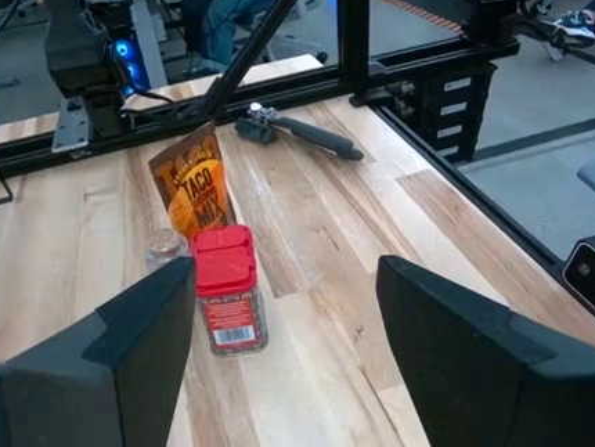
Q: The red paprika tin at <223, 251> — left of the gripper or not? Format: JSON
A: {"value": true}
Q: Advance the TCP 33cm along its approach direction: would it remain short of the red paprika tin at <223, 251>? Format: JSON
A: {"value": false}
